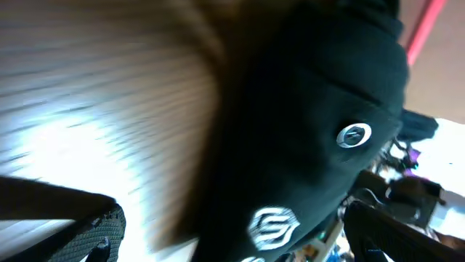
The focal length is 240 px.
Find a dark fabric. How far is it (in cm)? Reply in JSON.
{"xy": [327, 79], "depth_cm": 10.4}
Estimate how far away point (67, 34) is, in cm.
6.0
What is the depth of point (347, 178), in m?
0.118
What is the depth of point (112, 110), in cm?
7.8
